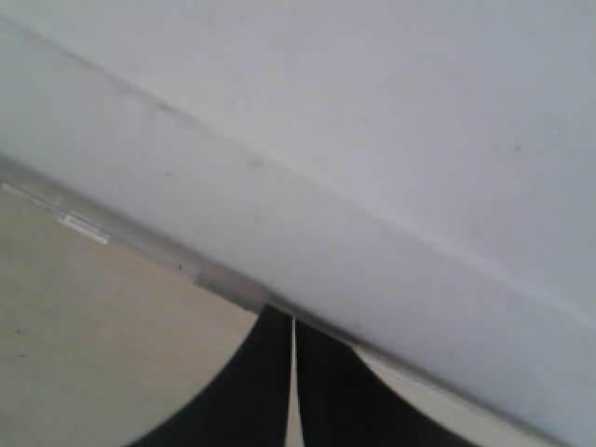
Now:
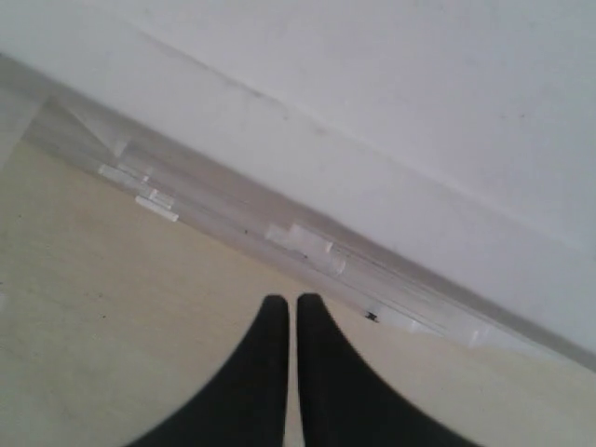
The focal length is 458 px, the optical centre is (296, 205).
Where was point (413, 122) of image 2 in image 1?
[381, 148]
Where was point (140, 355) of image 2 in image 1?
[64, 399]
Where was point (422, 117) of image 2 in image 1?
[393, 142]
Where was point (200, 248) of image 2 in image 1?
[138, 273]
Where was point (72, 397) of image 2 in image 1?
out of view
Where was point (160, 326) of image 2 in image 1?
[89, 365]
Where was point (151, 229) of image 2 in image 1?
[79, 252]
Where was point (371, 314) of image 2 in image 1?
hidden
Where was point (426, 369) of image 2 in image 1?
hidden
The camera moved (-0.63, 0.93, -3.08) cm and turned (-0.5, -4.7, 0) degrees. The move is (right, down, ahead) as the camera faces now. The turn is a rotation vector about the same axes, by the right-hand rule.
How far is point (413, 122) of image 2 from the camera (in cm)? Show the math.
In image 1: (381, 148)
Lens distortion: small
Without the rotation = (381, 148) rotated by (0.5, 4.7, 0) degrees = (421, 143)
Parallax in y = 143 - 122 = 21 px
Pixels from centre = 143 - 205 = -62 px
Depth = (focal length · move down - pixels from centre · move ahead) / parallax = (458 · 0.93 - (-62) · (-3.08)) / 21 = (425.94 - 190.96) / 21 = 234.98 / 21 = 11.2 cm
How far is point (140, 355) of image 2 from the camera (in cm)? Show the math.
In image 1: (64, 399)
Lens distortion: small
Without the rotation = (64, 399) rotated by (0.5, 4.7, 0) degrees = (110, 387)
Parallax in y = 387 - 355 = 32 px
Pixels from centre = 387 - 205 = 182 px
Depth = (focal length · move down - pixels from centre · move ahead) / parallax = (458 · 0.93 - 182 · (-3.08)) / 32 = (425.94 - (-560.56)) / 32 = 986.5 / 32 = 30.8 cm
